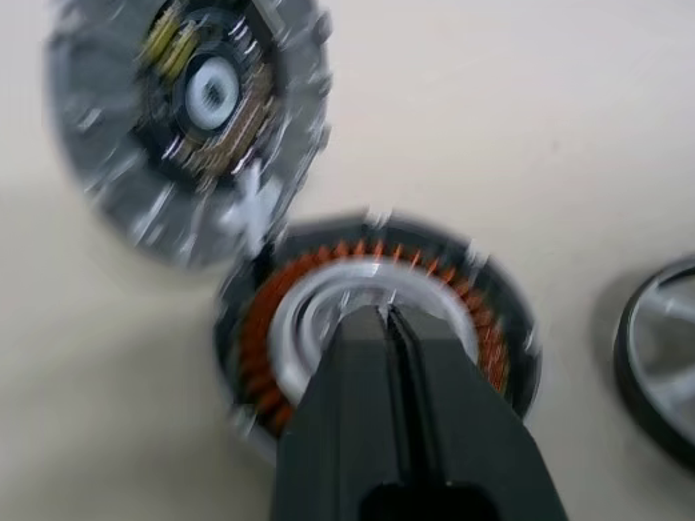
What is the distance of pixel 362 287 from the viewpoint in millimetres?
163

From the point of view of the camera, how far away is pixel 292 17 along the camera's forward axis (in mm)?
156

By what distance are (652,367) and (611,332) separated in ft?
0.057

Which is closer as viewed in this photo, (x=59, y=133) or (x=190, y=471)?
(x=59, y=133)

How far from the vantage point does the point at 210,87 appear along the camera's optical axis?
14.2 cm

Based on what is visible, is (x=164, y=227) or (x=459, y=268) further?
(x=459, y=268)

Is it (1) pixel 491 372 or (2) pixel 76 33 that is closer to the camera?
(2) pixel 76 33

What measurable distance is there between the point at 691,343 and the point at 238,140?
17.2 centimetres

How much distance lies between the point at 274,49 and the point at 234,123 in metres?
0.025

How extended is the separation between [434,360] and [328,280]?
3.79 inches

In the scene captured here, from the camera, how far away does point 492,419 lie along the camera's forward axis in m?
0.065

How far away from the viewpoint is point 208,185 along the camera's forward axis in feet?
0.480

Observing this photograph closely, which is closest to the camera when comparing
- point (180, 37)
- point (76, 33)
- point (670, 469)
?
point (76, 33)

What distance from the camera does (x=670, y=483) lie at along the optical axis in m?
0.152

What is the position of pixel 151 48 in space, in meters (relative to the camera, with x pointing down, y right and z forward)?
(-0.049, -0.046, 0.122)

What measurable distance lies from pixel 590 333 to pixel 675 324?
0.035 meters

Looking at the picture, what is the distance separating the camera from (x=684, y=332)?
19.0 centimetres

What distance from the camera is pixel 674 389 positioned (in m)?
0.156

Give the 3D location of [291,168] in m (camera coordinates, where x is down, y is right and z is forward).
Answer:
(-0.030, -0.018, 0.171)

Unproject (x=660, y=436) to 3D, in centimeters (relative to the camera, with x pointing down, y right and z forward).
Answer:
(5.3, 9.4, 15.4)

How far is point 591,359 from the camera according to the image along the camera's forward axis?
18.0 cm

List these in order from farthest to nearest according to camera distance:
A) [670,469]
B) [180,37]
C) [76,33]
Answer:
[670,469]
[180,37]
[76,33]

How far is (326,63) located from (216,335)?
9.4 cm
